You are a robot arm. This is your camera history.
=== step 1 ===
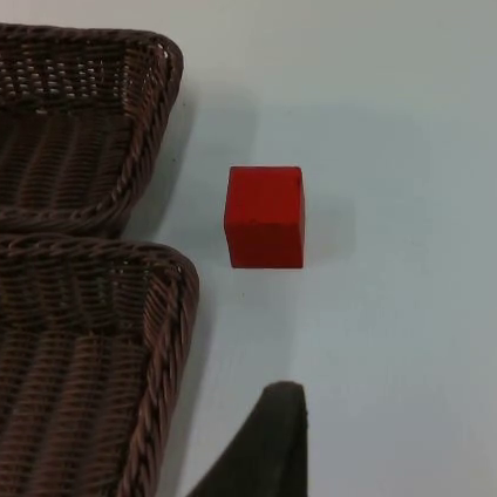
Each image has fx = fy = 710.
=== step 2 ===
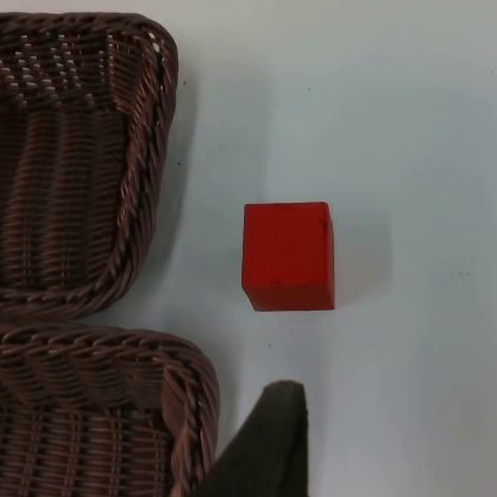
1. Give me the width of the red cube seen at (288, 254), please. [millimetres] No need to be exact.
50
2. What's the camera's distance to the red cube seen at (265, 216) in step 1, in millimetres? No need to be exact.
447
